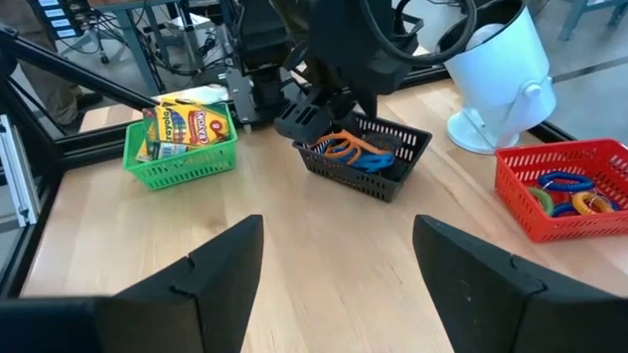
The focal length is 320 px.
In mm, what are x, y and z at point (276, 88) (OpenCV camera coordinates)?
(-63, -147, 542)

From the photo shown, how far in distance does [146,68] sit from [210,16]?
1.56 m

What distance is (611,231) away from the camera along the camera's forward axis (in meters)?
0.35

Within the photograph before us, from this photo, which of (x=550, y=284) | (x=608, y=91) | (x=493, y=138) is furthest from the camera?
(x=608, y=91)

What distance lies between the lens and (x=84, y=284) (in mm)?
359

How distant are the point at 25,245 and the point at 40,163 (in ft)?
0.46

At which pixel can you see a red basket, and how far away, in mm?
(562, 171), 410 mm

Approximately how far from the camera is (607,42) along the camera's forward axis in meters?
2.58

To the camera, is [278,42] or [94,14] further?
[94,14]

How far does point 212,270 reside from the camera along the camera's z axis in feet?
0.22

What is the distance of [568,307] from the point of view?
0.05 m

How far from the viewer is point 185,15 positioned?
9.408ft

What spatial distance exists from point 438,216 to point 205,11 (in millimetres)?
3226

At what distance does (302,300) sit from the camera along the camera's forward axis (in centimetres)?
33.1

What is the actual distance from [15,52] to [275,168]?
0.35m

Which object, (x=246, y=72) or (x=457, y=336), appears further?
(x=246, y=72)

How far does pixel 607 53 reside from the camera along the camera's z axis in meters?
2.47

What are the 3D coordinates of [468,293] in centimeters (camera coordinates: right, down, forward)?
(3.7, 2.8, 7.7)
